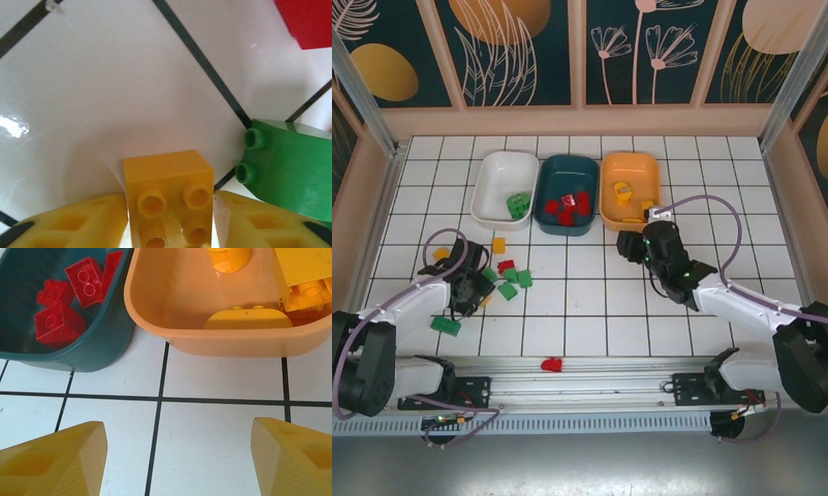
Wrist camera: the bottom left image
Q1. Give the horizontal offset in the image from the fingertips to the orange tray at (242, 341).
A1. right by 4.2 cm

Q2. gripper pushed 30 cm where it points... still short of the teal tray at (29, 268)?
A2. no

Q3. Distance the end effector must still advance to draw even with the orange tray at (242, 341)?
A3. 8.6 cm

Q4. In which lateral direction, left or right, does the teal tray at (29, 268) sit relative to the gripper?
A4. left

